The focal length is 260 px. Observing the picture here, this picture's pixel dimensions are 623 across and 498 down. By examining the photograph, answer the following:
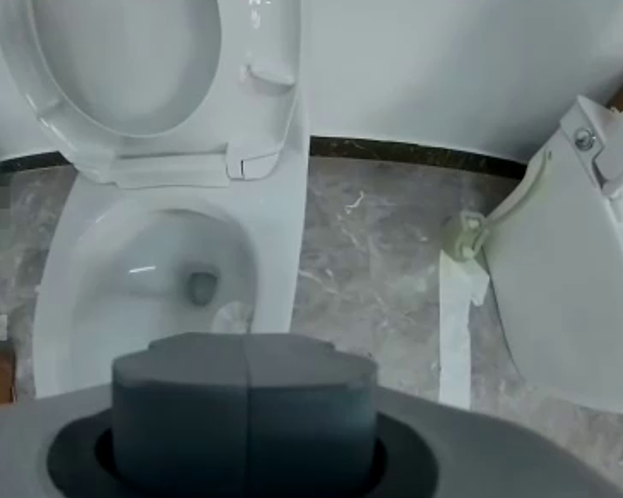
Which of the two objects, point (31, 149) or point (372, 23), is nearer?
point (372, 23)

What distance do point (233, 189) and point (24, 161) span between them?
1.21 metres

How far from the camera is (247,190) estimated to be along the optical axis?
1.115 feet

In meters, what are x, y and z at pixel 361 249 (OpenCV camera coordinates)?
(0.146, 0.000, 0.767)

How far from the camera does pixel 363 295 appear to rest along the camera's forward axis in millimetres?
716

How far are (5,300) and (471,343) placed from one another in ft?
5.05

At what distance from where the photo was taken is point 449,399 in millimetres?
645

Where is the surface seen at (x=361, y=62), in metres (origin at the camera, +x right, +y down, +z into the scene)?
(0.147, -0.455, 0.577)

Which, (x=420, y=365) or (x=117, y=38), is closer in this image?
(x=117, y=38)

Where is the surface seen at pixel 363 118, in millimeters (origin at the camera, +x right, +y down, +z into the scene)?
(169, -383, 746)

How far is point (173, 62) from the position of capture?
0.801ft

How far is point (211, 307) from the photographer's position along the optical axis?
508 millimetres

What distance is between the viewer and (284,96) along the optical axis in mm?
252

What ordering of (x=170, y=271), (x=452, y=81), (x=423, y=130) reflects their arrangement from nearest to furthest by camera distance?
(x=170, y=271) < (x=452, y=81) < (x=423, y=130)

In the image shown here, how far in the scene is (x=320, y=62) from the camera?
57.2cm

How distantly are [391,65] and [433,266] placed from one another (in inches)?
22.01

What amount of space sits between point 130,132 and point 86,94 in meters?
0.08

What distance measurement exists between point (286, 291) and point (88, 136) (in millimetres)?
343

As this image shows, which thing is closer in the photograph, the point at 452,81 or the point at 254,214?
the point at 254,214

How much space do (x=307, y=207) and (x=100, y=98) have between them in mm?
617

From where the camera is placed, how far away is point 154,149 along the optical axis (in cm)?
29.4

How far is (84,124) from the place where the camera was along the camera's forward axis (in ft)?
0.76

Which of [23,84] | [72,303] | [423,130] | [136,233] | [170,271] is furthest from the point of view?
[423,130]
